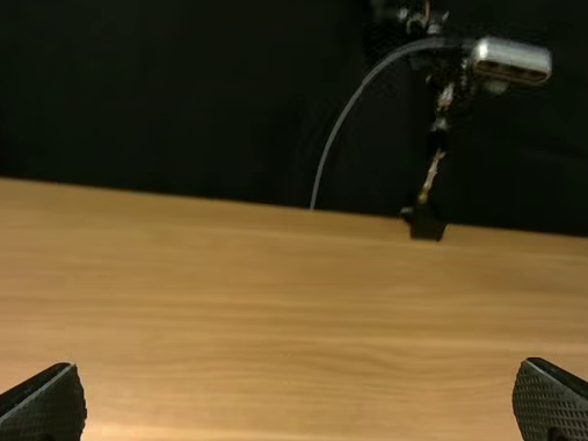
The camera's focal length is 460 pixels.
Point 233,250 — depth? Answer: about 55.5cm
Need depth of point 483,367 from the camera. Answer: about 46.4cm
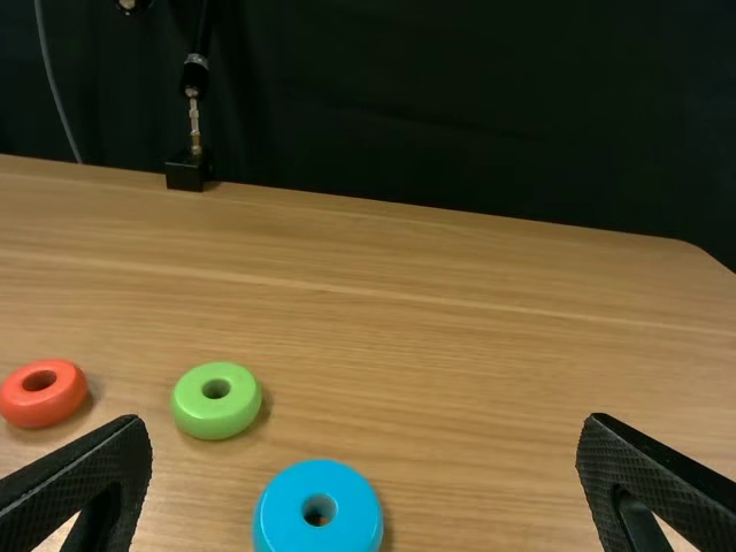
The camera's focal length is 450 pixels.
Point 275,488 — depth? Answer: about 22.1cm
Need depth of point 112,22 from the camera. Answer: about 59.6cm
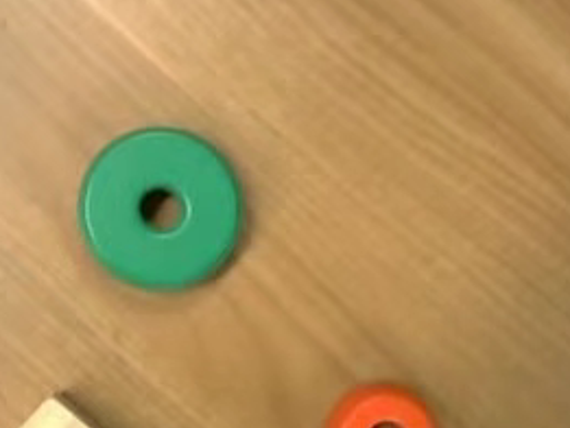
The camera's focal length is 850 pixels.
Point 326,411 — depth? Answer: about 32.3cm
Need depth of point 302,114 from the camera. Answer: about 33.0cm
